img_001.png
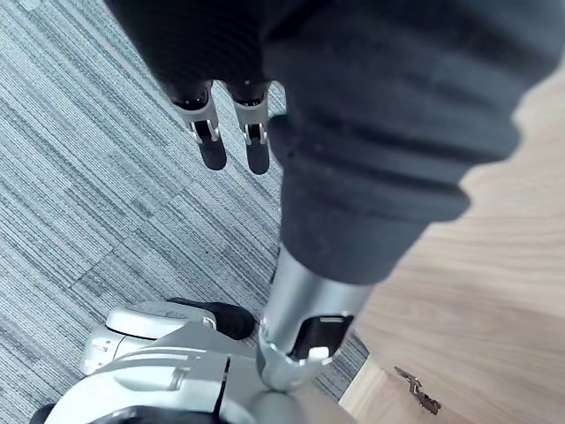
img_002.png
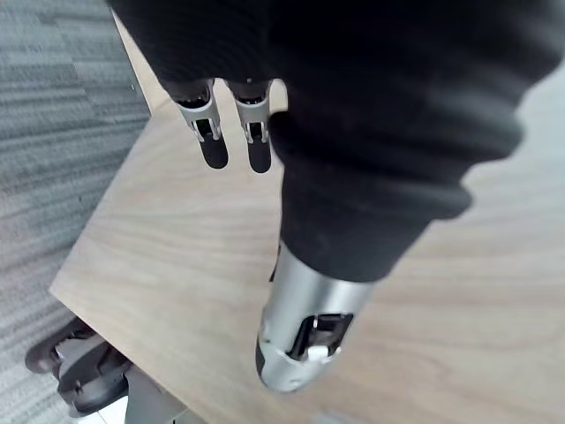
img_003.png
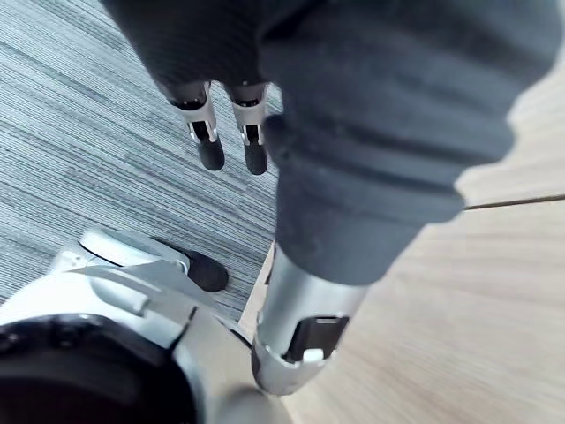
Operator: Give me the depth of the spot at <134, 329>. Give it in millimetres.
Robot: 100
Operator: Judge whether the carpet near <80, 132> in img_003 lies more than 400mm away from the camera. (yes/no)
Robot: yes
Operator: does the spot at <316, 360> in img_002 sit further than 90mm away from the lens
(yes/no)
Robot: no
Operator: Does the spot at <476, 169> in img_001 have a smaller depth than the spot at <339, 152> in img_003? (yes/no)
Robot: no
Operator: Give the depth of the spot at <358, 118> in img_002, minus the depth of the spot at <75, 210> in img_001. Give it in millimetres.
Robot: -475
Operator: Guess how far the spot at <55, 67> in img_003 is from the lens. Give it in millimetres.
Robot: 519
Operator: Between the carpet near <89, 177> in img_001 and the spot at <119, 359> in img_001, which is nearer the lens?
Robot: spot at <119, 359> in img_001
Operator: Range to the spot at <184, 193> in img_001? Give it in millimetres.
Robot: 588
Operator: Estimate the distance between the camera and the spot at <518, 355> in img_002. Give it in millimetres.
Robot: 132
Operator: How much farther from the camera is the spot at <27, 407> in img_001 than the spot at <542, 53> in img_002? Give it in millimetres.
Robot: 412
